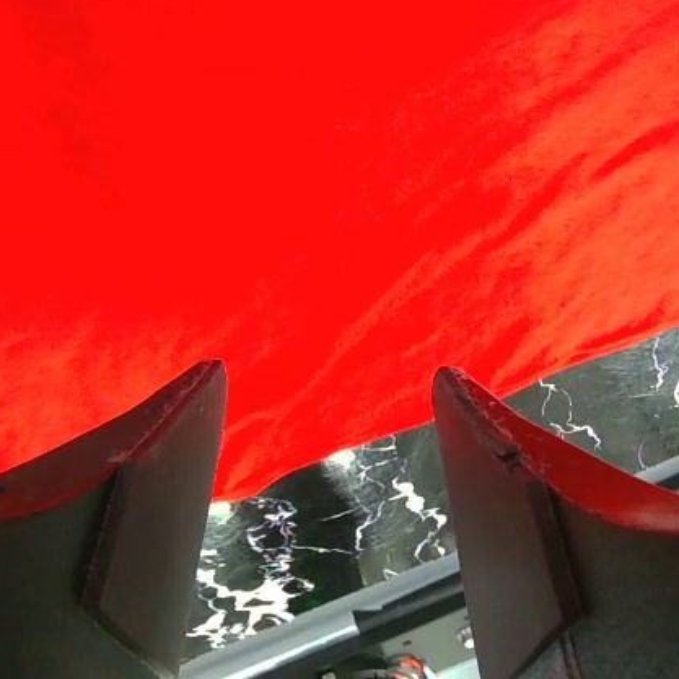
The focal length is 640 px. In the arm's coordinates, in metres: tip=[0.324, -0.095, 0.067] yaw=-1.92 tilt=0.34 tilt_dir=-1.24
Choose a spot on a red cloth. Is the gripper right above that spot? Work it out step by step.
Red cloth: pixel (339, 148)
Going straight down, the gripper lands at: (283, 253)
Error right in the picture ≈ 0.016 m
Error up in the picture ≈ 0.032 m
Picture right, in the arm's axes = (cos(yaw), sin(yaw)) = (cos(-1.92), sin(-1.92)) = (-0.342, -0.940)
Picture up, in the arm's axes = (-sin(yaw), cos(yaw)) = (0.940, -0.342)
Move = error right * picture right + error up * picture up = 0.016 * (-0.342, -0.940) + 0.032 * (0.940, -0.342) = (0.025, -0.026) m
Target = tip + move = (0.324, -0.095) + (0.025, -0.026) = (0.349, -0.121) m
Distance to move = sqrt(0.025^2 + (-0.026)^2) = 0.036 m
Lined up (within 0.02 m)? 0.036 >= 0.02, so no
